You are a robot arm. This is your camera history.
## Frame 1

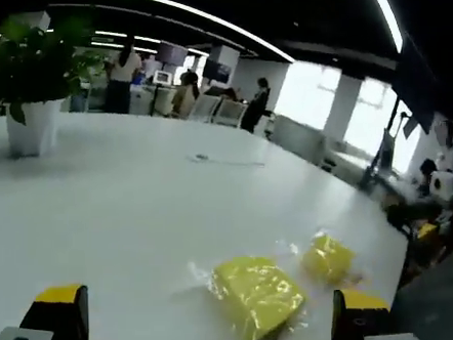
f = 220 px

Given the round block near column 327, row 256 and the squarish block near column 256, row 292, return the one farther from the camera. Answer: The round block.
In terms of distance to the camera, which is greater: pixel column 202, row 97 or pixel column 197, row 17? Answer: Pixel column 197, row 17.
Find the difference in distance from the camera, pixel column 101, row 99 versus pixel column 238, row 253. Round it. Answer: 2.2 m.
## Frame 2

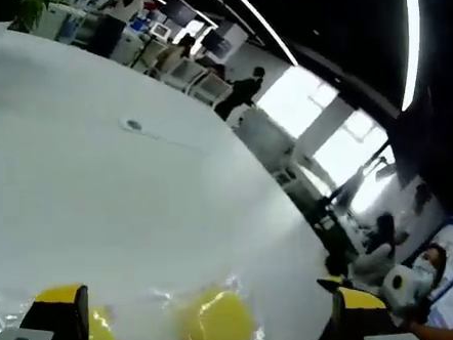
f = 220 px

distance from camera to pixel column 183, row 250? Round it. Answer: 0.3 m.
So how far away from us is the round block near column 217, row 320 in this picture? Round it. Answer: 0.2 m.
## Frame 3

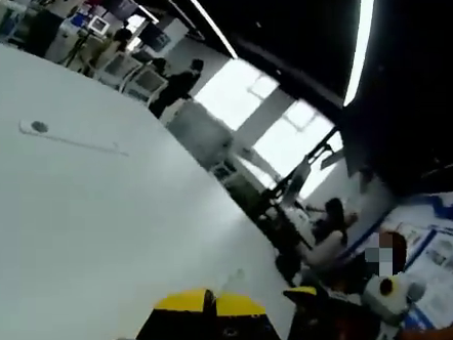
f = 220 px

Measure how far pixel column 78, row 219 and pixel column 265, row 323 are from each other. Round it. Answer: 0.3 m.
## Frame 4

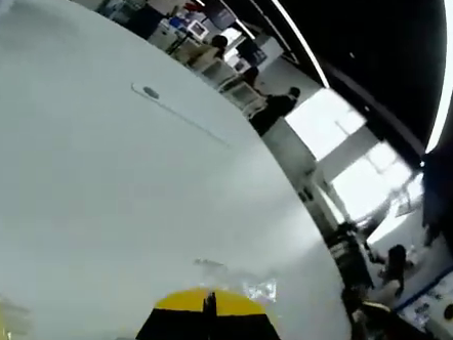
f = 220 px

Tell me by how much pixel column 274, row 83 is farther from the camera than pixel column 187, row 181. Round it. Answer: 5.5 m.
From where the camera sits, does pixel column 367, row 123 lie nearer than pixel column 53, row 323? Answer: No.
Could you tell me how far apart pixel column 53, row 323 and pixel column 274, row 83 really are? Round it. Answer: 6.5 m.
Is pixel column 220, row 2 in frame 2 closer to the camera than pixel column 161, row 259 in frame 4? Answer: No.
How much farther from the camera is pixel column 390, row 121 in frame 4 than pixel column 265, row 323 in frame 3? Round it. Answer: 3.2 m.
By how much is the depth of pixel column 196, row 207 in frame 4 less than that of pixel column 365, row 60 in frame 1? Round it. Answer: 3.0 m.
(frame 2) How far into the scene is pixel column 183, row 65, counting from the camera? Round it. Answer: 2.3 m.
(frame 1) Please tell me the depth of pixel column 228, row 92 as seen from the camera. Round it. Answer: 3.5 m.
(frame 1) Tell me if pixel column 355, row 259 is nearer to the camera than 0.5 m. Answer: Yes.
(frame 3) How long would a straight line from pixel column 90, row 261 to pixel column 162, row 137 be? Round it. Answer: 0.7 m.
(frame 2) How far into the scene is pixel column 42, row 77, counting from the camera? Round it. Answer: 0.3 m.
